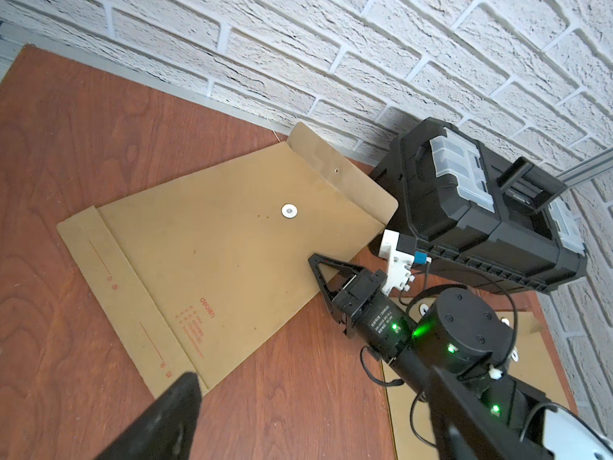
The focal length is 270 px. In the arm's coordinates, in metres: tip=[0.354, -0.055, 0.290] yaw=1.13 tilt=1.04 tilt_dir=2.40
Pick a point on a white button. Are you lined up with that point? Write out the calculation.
White button: pixel (289, 211)
Spot straight below the gripper: (207, 383)
Gap right in the image ≈ 0.085 m
Gap up in the image ≈ 0.233 m
Image right, in the arm's axes = (cos(yaw), sin(yaw)) = (cos(1.13), sin(1.13)) = (0.427, 0.904)
Image up, in the arm's axes = (-sin(yaw), cos(yaw)) = (-0.904, 0.427)
Move = gap right · image right + gap up · image up = 0.085 · (0.427, 0.904) + 0.233 · (-0.904, 0.427) = (-0.174, 0.176) m
Target = tip + move = (0.354, -0.055) + (-0.174, 0.176) = (0.180, 0.121) m
Length of the move = √((-0.174)² + 0.176²) = 0.247 m
Lined up (within 0.02 m)? 0.247 ≥ 0.02, so no
